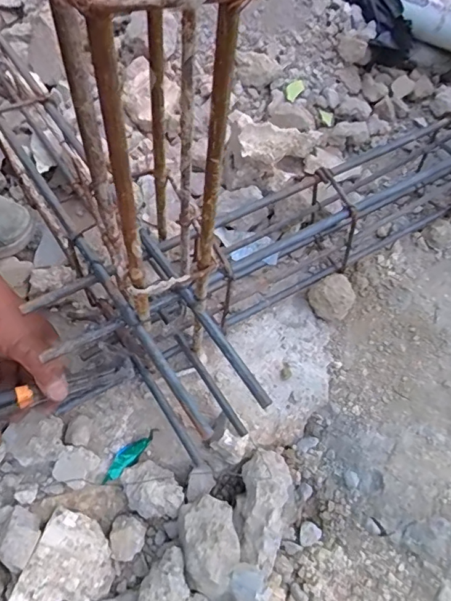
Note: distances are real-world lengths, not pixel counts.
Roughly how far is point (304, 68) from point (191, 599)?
694mm

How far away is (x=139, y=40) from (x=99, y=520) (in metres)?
0.614

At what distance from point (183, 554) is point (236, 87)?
60.6 centimetres

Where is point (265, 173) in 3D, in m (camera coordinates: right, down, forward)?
(0.051, -0.159, 0.568)

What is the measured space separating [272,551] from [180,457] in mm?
130

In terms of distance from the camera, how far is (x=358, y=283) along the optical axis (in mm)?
577

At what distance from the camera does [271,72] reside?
0.671 metres

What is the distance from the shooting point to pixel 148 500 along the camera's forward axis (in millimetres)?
431

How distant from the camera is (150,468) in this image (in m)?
0.456

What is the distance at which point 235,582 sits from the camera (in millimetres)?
399

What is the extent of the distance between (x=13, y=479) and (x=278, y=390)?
0.290 m

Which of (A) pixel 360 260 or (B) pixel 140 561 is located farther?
(A) pixel 360 260

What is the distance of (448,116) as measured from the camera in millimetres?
523

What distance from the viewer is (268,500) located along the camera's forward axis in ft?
1.361

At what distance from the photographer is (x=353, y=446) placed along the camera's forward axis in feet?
1.636

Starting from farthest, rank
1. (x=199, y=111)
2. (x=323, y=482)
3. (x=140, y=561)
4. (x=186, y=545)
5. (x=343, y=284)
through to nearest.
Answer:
(x=199, y=111), (x=343, y=284), (x=323, y=482), (x=140, y=561), (x=186, y=545)

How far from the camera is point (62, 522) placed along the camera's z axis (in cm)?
42.9

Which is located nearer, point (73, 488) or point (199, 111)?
point (73, 488)

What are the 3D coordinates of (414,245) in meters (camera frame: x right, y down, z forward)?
(0.260, -0.076, 0.623)

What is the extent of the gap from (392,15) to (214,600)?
0.797 m

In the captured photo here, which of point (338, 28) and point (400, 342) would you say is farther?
point (338, 28)

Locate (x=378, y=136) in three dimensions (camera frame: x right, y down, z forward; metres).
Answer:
(0.242, -0.259, 0.717)

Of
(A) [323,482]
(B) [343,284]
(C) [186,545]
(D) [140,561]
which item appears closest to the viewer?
(C) [186,545]
